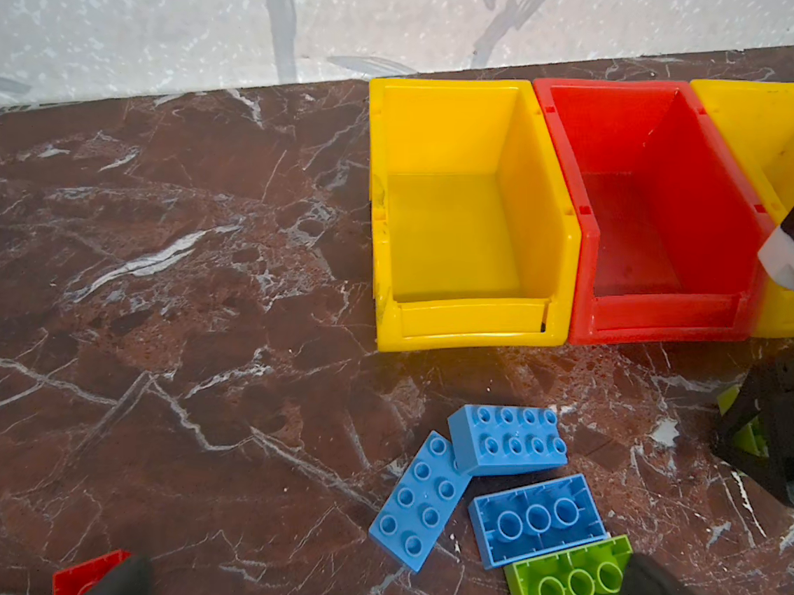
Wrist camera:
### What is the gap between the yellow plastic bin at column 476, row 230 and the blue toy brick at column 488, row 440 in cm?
3.9 cm

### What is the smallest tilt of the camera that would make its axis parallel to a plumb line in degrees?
34 degrees

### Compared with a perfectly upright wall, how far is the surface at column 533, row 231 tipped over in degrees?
2 degrees

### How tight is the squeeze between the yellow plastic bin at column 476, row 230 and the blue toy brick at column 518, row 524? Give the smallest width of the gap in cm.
7.2 cm

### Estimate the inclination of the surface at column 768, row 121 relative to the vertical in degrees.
2 degrees

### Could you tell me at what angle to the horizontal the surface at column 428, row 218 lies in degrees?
1 degree

